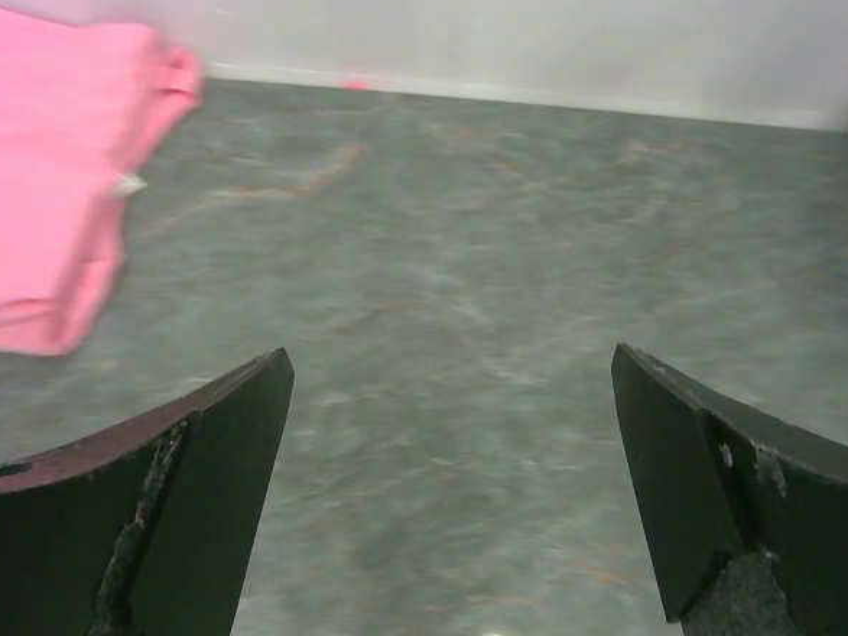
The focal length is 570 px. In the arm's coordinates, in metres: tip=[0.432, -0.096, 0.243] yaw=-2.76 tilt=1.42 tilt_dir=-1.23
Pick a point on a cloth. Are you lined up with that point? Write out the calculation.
Cloth: at (83, 100)
Where the gripper would land if lowered vertically: (366, 510)
Gap right in the image ≈ -0.220 m
Gap up in the image ≈ 0.252 m
Image right, in the arm's axes = (cos(yaw), sin(yaw)) = (cos(-2.76), sin(-2.76)) = (-0.928, -0.372)
Image up, in the arm's axes = (-sin(yaw), cos(yaw)) = (0.372, -0.928)
Move = gap right × image right + gap up × image up = -0.220 × (-0.928, -0.372) + 0.252 × (0.372, -0.928) = (0.298, -0.152) m
New position = tip + move = (0.432, -0.096) + (0.298, -0.152) = (0.730, -0.248) m
Length of the move = √(0.298² + (-0.152)²) = 0.335 m
Lined up (within 0.02 m)? 0.335 ≥ 0.02, so no
